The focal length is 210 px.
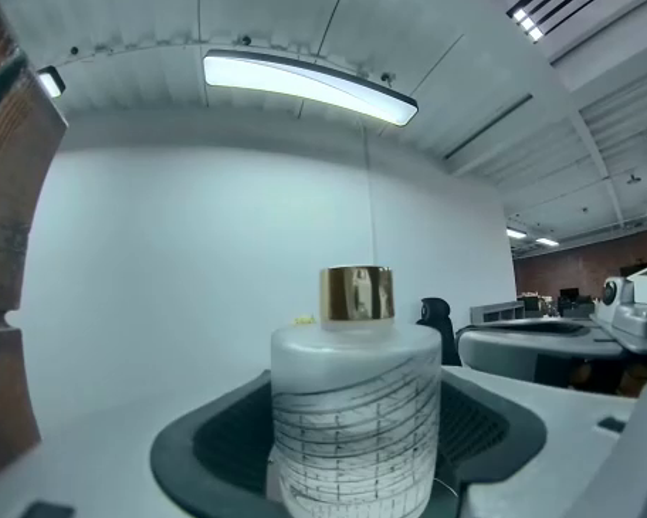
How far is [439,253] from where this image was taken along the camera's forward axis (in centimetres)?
166.5

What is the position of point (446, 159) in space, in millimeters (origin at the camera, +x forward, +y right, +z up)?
(1927, 1264, 1080)

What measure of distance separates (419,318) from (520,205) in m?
3.049

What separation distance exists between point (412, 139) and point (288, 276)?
161.9 cm

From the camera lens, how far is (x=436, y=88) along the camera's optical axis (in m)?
1.162

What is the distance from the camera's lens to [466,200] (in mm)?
1954

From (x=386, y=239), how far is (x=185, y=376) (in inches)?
61.15

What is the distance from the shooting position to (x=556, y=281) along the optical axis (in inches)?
132.18

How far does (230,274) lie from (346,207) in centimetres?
87.4

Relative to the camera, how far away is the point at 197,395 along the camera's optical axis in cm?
98.9

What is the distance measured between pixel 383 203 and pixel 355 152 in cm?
48.5

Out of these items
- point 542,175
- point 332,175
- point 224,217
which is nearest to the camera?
point 224,217

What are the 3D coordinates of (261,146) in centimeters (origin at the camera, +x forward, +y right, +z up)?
(140.9, -44.4, 77.8)

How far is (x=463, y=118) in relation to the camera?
1370 millimetres

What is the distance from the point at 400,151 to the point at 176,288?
6.680 feet

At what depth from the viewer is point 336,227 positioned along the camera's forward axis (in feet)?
4.698

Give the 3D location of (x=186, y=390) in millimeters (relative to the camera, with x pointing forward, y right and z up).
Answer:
(979, -772, -701)

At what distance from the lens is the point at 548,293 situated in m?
3.505

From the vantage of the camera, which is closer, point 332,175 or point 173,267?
point 173,267

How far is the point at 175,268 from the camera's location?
1.109 m

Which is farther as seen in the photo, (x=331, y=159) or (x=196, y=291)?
(x=331, y=159)

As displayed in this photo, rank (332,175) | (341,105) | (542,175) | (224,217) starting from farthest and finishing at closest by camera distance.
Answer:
1. (542,175)
2. (332,175)
3. (224,217)
4. (341,105)

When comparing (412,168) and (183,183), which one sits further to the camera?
(412,168)
